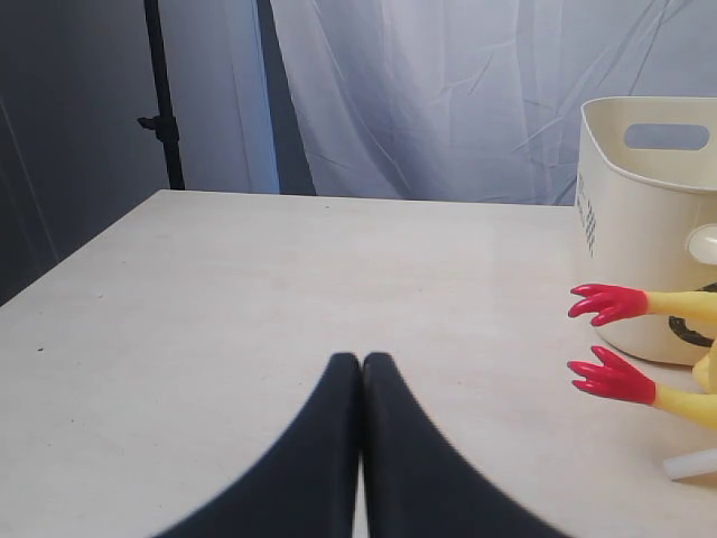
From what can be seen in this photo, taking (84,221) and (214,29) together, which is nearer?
(214,29)

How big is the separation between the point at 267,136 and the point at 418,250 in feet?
1.900

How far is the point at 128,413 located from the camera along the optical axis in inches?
15.28

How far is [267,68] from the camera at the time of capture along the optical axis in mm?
994

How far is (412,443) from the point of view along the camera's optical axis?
8.1 cm

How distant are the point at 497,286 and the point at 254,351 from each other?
230 millimetres

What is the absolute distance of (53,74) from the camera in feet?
3.927

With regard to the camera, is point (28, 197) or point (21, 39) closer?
point (21, 39)

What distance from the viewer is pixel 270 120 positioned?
41.09 inches

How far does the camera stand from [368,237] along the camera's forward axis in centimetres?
61.4

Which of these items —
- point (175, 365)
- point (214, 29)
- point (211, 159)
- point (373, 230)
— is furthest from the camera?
point (211, 159)

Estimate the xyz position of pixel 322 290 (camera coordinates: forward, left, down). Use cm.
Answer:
(51.9, 3.3, 4.4)

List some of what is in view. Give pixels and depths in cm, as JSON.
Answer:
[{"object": "dark stand pole", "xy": [161, 102], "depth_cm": 81.3}]

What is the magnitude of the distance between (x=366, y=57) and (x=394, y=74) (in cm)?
5.2

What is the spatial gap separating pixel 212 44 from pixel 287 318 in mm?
726

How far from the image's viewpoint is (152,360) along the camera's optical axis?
43.8 centimetres

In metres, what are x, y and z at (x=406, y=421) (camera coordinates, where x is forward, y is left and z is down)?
(0.087, -0.008, 0.028)

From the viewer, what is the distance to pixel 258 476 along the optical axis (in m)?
0.071
